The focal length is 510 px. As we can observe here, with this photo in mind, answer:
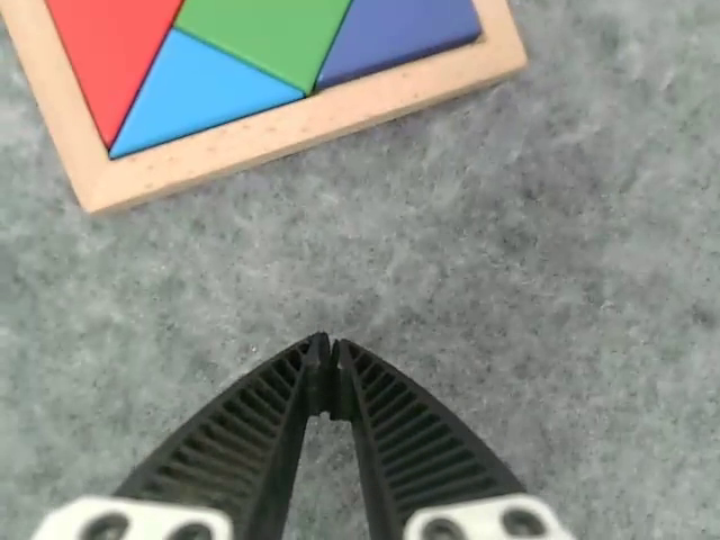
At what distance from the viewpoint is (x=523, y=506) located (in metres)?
0.076

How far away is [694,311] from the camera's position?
0.525 feet

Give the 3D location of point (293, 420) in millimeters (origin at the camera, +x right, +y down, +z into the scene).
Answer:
(-13, 32, 105)

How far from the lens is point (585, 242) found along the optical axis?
154 millimetres

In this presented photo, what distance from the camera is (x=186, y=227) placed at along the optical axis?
0.435ft

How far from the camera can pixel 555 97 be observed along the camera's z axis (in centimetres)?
15.4

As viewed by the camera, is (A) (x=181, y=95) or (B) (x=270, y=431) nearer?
(B) (x=270, y=431)

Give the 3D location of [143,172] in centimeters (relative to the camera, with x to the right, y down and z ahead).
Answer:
(-5.2, -2.3, 12.6)

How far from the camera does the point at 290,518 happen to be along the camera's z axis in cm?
13.5

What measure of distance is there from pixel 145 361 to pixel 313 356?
0.044m

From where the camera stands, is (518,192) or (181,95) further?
(518,192)

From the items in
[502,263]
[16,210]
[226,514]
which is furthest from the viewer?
[502,263]

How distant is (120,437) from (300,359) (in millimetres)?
50

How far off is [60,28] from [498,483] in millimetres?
140

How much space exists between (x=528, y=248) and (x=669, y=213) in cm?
4.9

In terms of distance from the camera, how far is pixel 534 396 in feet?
0.486

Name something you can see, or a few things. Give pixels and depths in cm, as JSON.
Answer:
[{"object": "tray", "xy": [293, 125], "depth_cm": 13.3}]

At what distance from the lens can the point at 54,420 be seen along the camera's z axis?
0.124 meters
